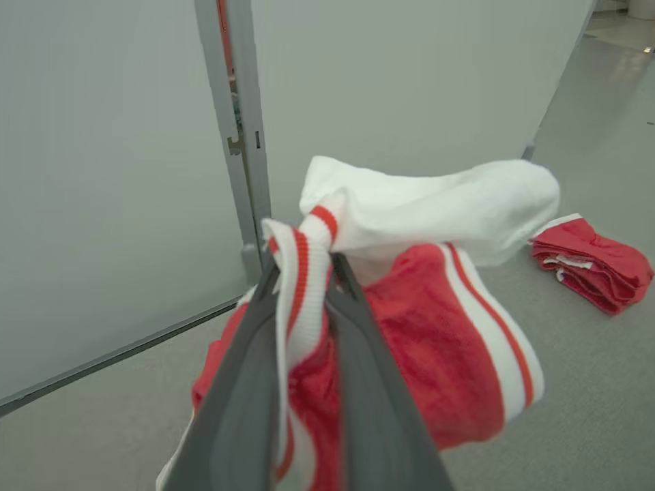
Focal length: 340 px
estimated 3D distance, the spot at pixel (87, 438) to the spot at pixel (196, 179): 40.9 centimetres
the spot at pixel (196, 179) z-depth: 57.9 centimetres
the spot at pixel (87, 438) camera depth: 33.9 centimetres
the spot at pixel (381, 133) to the spot at pixel (393, 95) straight line: 8.3 centimetres
Distance (the spot at pixel (41, 388), the spot at pixel (643, 356)): 104.3 centimetres
less depth (the spot at pixel (643, 356) vs the spot at pixel (41, 388)): the spot at pixel (643, 356)
the spot at pixel (393, 95) distance to camera: 70.8 centimetres
